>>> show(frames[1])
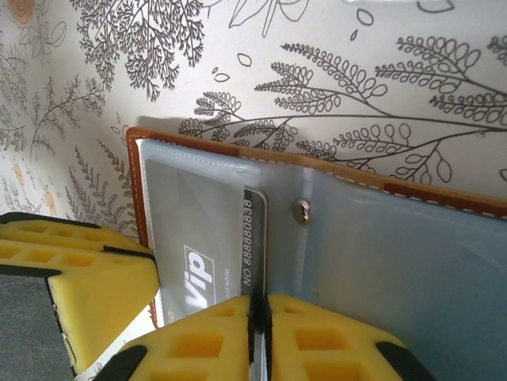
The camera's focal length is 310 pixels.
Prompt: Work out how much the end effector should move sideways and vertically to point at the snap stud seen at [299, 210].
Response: 0.011 m to the right, 0.032 m up

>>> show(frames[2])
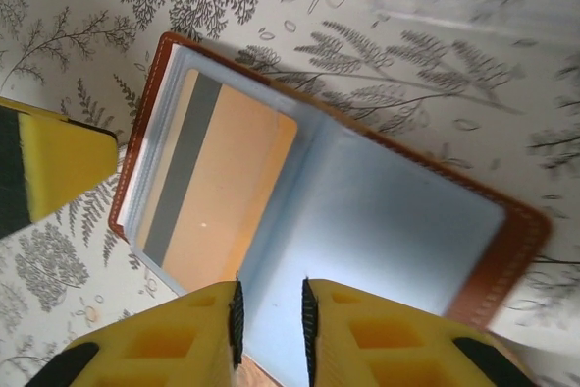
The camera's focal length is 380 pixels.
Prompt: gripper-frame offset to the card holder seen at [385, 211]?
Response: 0.036 m to the right, 0.003 m up, 0.032 m forward

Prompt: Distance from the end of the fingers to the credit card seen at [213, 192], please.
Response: 0.066 m

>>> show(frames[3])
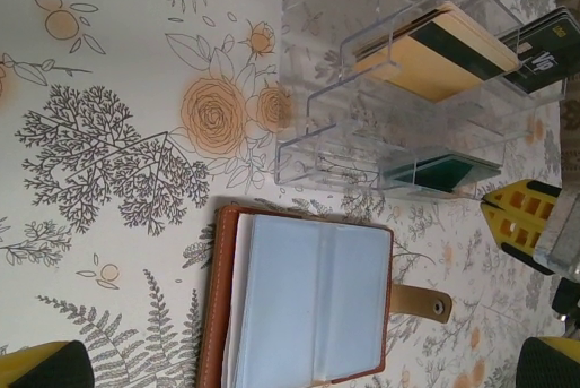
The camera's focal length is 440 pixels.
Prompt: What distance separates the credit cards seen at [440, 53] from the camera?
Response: 0.223 m

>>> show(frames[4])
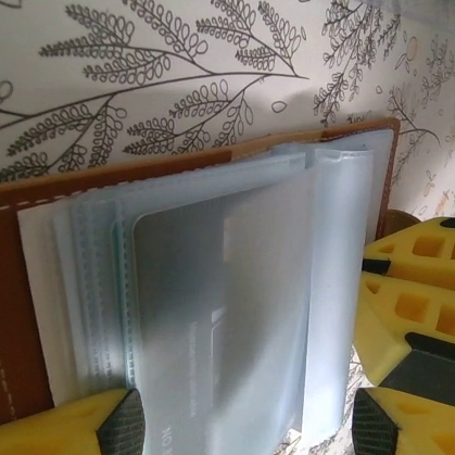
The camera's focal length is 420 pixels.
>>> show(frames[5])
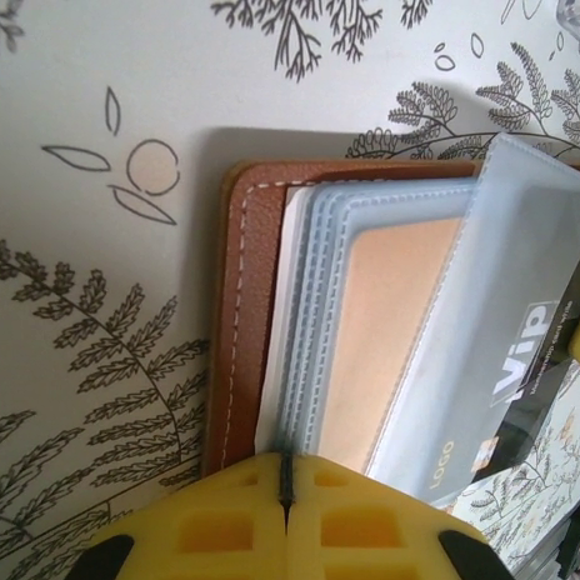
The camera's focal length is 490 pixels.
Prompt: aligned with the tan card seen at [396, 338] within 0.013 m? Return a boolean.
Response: False

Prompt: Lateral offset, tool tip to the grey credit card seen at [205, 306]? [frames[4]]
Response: 0.010 m to the left

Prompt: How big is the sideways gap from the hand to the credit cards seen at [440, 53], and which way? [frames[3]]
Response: 0.072 m to the right

